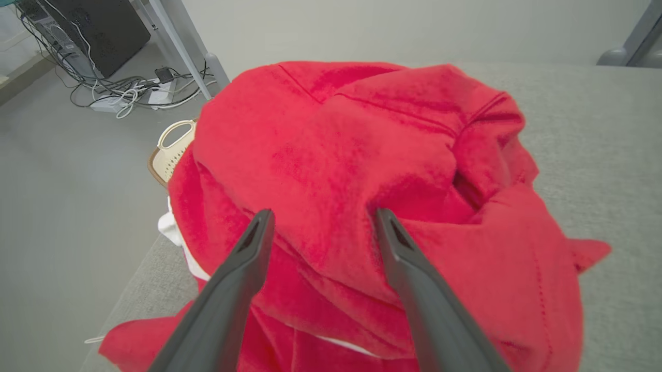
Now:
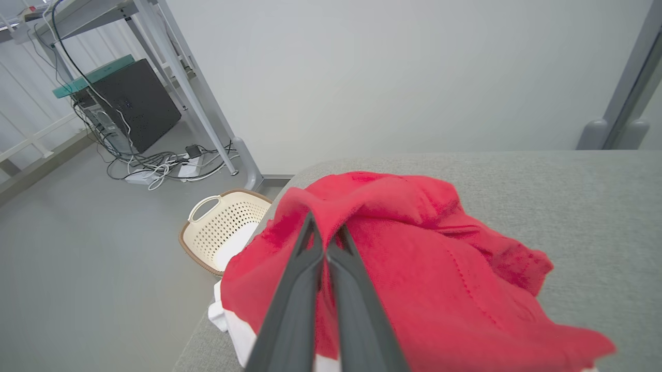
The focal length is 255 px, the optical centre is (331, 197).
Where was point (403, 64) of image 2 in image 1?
out of view
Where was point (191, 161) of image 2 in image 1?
[162, 87]
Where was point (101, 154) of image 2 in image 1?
[62, 79]
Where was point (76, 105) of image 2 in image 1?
[24, 17]
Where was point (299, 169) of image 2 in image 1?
hidden
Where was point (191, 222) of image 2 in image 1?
[161, 149]
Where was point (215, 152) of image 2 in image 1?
[189, 76]
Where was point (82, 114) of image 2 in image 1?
[33, 29]
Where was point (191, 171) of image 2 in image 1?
[162, 97]
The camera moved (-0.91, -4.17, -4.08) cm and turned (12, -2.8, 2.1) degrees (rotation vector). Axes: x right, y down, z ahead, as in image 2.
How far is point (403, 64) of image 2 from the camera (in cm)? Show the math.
In image 1: out of view, so can't triangulate
Depth: about 54.4 cm
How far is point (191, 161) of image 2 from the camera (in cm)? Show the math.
In image 1: (162, 87)
Lens distortion: small
Corrected for the turn = (162, 87) rotated by (-12, 2.8, -2.1) degrees = (186, 153)
Parallax in y = 153 - 161 = -8 px, too small to triangulate
Depth: about 125.5 cm
